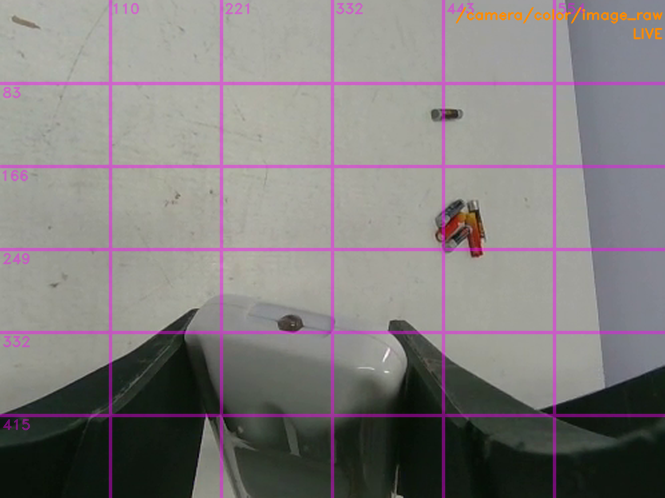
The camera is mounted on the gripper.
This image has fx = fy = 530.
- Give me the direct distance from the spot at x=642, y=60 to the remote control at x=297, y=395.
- The spot at x=642, y=60 and the remote control at x=297, y=395 sit about 0.809 metres from each other.
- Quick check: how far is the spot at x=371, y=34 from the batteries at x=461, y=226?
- From the spot at x=371, y=34 to the batteries at x=461, y=226 it is 0.190 metres.
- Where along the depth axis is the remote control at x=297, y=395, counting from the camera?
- The remote control at x=297, y=395 is at a depth of 0.111 metres.
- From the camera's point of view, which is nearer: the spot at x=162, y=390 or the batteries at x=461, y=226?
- Of the spot at x=162, y=390 and the batteries at x=461, y=226, nearest the camera position is the spot at x=162, y=390.
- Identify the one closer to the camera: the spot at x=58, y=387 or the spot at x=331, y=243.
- Between the spot at x=58, y=387 and the spot at x=331, y=243, the lens is nearest to the spot at x=58, y=387.
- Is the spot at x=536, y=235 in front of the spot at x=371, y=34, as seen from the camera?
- no
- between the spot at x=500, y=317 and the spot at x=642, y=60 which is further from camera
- Ranking the spot at x=500, y=317 and the spot at x=642, y=60 by depth, the farther comes out as the spot at x=642, y=60.
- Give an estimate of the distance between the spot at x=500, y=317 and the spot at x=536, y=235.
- The Euclidean distance from the spot at x=500, y=317 to the spot at x=536, y=235 measures 0.135 metres.
